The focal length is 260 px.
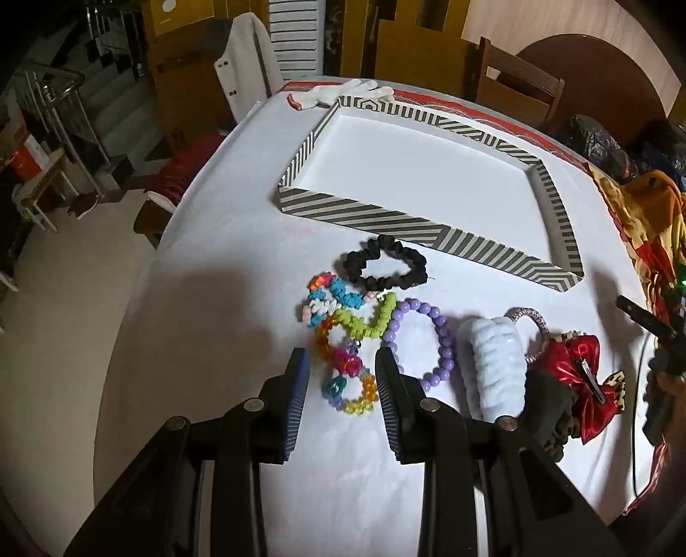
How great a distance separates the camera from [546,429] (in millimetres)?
139

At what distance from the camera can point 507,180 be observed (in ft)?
0.995

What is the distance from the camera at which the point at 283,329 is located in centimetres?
19.5

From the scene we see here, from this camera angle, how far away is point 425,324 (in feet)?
0.669

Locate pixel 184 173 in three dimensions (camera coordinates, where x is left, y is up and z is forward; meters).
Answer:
(0.550, 0.394, 0.727)

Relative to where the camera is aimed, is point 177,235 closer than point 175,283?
No

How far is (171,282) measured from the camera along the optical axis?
20.6 cm

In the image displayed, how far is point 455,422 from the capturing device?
0.067 m

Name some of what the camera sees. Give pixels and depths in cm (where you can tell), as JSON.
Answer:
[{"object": "striped tray", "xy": [373, 222], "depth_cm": 22.5}, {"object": "silver ring", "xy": [534, 328]}, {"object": "white glove", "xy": [347, 91]}, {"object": "rainbow bead bracelet", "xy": [347, 386]}, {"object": "red bow clip", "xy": [588, 381]}, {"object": "multicoloured scrunchie chain", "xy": [339, 306]}]

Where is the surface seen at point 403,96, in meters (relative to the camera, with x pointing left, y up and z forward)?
(-0.118, 0.376, 0.409)

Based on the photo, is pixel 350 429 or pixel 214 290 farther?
pixel 214 290

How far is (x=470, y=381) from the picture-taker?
16.9 cm

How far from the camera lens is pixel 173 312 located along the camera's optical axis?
0.636 ft

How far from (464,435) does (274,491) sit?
154 mm

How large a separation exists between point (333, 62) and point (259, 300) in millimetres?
1132

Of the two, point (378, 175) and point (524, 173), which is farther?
point (524, 173)

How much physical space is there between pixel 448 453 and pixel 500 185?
1.164ft

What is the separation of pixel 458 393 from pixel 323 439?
4.22 inches
